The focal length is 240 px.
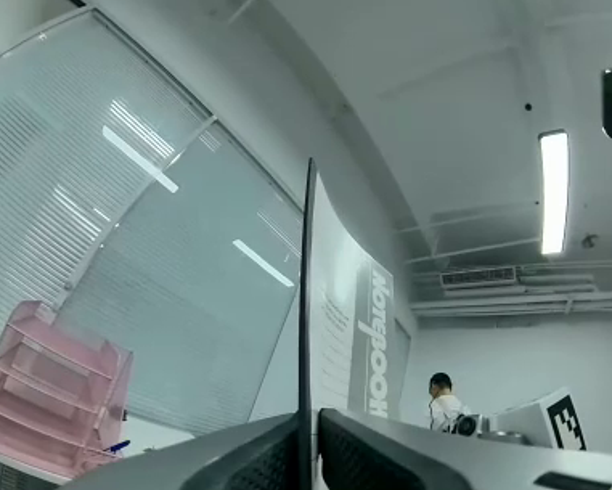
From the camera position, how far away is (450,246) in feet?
8.889

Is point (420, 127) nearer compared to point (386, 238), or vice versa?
point (420, 127)

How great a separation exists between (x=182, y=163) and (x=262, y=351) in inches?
43.64

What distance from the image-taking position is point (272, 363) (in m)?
1.306

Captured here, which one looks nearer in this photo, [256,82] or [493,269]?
[256,82]

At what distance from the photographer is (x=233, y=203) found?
4.432 feet

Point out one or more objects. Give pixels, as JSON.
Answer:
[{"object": "pink organizer", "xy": [48, 391]}, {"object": "notebook", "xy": [309, 339]}]

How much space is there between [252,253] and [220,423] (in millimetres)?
950

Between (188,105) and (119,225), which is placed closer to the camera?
(119,225)

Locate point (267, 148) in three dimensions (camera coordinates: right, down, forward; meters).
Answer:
(-0.259, -0.656, 1.614)

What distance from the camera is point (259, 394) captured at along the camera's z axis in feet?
3.941

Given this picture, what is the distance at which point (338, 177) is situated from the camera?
7.073 ft

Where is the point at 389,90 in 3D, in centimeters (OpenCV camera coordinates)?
(65.2, -125.9, 177.6)

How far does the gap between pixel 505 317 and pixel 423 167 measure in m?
2.135

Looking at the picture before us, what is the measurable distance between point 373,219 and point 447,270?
116.5cm

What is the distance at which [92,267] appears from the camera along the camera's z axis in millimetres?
793

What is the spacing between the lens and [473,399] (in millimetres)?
2001

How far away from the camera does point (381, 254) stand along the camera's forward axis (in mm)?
2508
